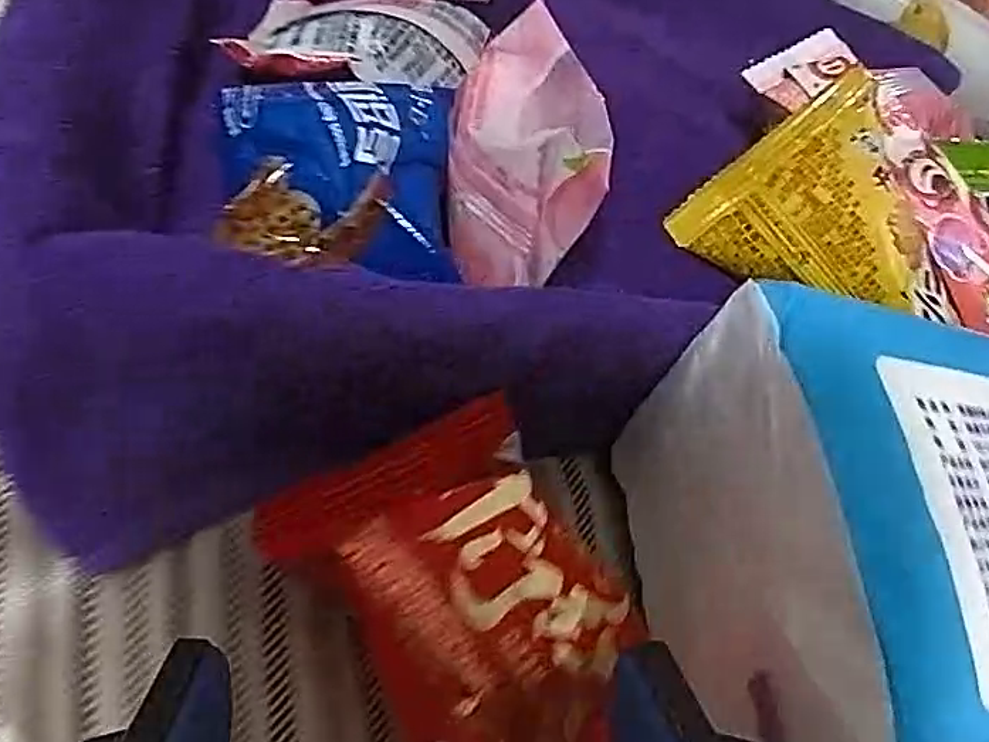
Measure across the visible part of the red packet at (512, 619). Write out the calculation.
True span ≈ 4.0 cm
Edges: (382, 692), (604, 569)
Apparent span = √((604 - 382)² + (692 - 569)²) = 254 px
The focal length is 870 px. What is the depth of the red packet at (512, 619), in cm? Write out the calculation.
Depth = focal length × true span / apparent span = 870 × 4.0 / 254 = 13.7 cm
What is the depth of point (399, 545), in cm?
12.7
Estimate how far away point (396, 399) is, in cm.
14.2
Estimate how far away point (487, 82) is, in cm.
17.2
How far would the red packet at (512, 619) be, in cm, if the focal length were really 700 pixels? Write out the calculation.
Depth = focal length × true span / apparent span = 700 × 4.0 / 254 = 11.0 cm
